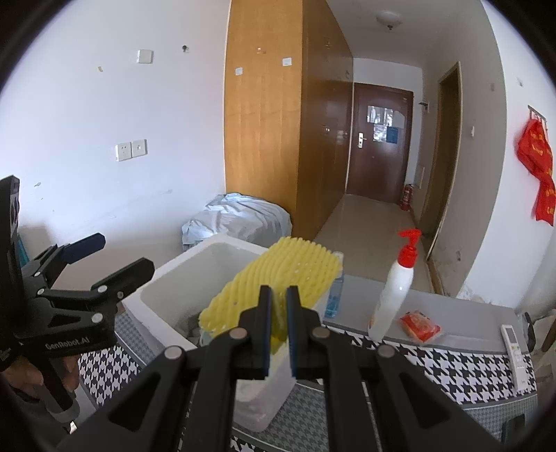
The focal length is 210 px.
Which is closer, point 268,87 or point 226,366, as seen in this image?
point 226,366

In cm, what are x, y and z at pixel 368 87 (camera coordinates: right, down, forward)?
(149.5, -247.7, 264.8)

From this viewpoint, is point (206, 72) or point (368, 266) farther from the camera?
point (368, 266)

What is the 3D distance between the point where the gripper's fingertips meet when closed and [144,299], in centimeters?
15.9

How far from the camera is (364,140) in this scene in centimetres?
311.4

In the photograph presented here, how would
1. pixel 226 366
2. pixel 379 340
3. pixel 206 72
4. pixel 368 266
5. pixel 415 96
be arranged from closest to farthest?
pixel 226 366
pixel 379 340
pixel 206 72
pixel 368 266
pixel 415 96

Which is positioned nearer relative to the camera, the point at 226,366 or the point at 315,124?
the point at 226,366

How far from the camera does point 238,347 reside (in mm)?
72

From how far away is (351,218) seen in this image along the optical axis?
2.694 metres

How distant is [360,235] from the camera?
2253 millimetres

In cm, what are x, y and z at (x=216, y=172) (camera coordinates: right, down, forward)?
(-45.2, -47.1, 146.3)

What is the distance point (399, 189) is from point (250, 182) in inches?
113.31

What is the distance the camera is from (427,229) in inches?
88.62

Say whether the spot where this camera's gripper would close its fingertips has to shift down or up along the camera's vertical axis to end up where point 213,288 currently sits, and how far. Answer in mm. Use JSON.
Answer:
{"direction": "down", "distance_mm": 37}

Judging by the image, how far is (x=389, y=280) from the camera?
27.8cm

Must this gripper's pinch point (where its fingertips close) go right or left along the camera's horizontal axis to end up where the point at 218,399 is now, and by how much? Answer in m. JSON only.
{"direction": "left", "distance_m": 0.019}

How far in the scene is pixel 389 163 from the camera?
308.4 cm

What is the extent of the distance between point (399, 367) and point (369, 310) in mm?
364

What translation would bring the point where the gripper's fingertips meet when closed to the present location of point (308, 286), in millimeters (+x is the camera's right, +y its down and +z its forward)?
(18, -4, 6)

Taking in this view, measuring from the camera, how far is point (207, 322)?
0.124 meters

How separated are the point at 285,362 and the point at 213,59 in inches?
64.28

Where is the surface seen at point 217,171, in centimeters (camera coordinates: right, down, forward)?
(-44.9, -47.8, 146.1)

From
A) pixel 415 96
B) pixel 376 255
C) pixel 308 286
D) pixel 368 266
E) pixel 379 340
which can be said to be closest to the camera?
pixel 308 286

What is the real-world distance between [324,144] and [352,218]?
1.217m

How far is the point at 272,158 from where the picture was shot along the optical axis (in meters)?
1.344

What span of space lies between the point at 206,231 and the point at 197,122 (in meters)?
0.708

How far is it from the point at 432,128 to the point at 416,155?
0.881 metres
